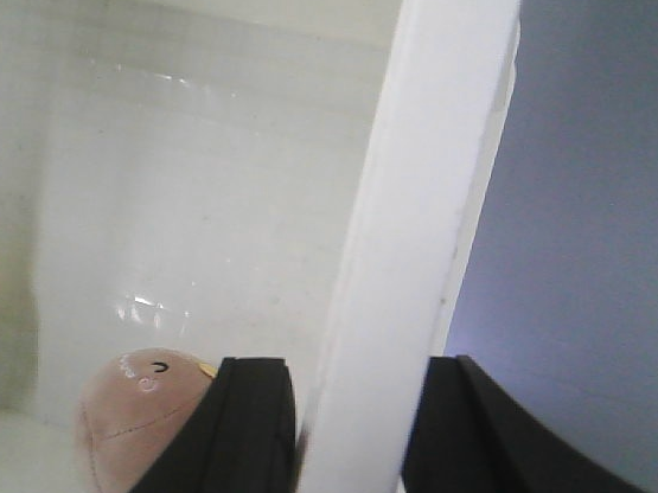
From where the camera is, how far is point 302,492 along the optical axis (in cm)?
8.6

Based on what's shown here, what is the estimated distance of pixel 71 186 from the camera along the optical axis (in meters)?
0.355

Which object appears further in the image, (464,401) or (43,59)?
(43,59)

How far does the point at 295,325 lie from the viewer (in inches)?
12.94

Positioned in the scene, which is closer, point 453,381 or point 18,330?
point 453,381

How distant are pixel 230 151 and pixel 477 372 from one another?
0.789 ft

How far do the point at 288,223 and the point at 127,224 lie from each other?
94 millimetres

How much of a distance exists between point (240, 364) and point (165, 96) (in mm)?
254

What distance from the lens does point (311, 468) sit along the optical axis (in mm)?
86

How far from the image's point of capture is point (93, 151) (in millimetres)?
349

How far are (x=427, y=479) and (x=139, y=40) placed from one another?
1.075ft

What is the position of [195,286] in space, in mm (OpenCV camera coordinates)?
(-75, 22, 330)

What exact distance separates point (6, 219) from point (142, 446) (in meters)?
0.192

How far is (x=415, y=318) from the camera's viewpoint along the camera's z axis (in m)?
0.087

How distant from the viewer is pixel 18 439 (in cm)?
35.6

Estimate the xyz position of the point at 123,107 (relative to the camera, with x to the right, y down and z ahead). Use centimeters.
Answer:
(-11.6, -7.9, 33.6)

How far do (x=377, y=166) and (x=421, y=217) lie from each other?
10 mm

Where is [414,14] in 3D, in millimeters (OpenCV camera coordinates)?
(13, -34, 87)

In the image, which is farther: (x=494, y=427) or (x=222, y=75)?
(x=222, y=75)

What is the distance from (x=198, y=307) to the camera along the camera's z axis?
1.084 ft

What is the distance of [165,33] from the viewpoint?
0.345 m
